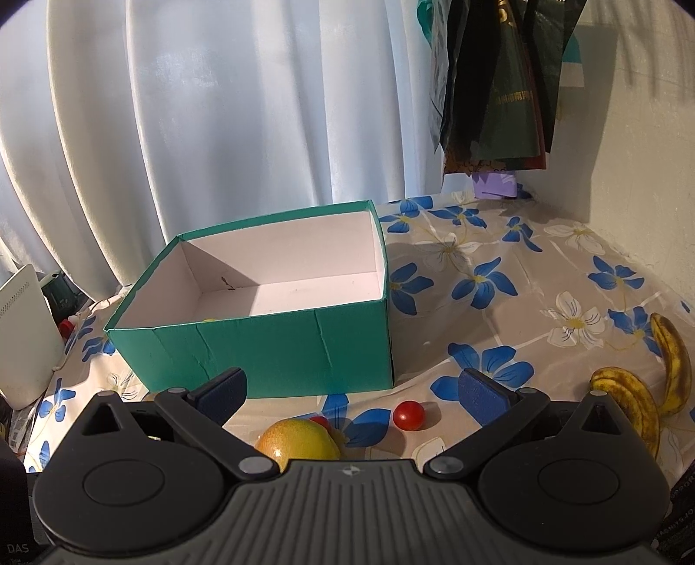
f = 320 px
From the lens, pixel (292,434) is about 0.206 m away.
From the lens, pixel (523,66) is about 0.278 m away.
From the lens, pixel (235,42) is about 0.395 m away.
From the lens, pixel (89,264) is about 0.496 m away.
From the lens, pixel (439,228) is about 0.530 m away.
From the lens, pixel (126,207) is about 0.482 m away.
